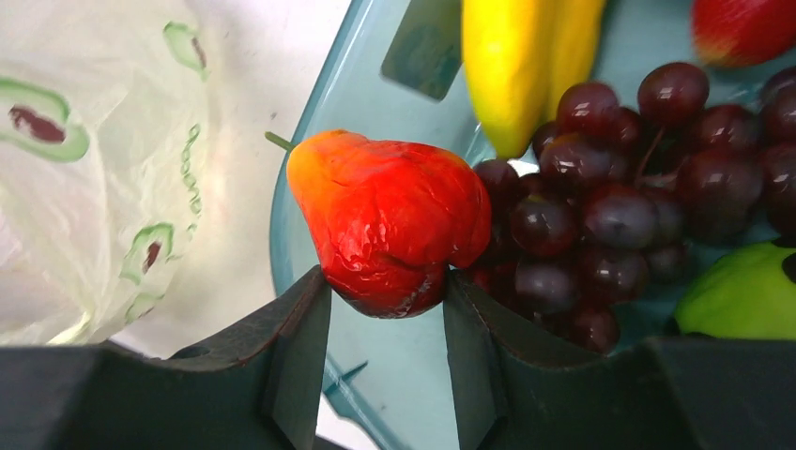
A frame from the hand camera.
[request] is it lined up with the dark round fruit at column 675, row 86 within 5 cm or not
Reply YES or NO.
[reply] NO.
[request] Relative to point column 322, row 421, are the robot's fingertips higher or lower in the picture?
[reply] Higher.
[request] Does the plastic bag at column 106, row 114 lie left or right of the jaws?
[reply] left
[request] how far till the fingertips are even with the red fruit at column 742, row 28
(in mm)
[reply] 48
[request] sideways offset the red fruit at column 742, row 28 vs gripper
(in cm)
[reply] right 11.4
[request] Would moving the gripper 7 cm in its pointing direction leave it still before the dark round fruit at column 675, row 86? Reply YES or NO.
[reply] NO.
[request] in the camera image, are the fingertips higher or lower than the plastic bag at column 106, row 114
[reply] Lower.
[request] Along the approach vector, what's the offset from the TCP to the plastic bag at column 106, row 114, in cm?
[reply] 9.4
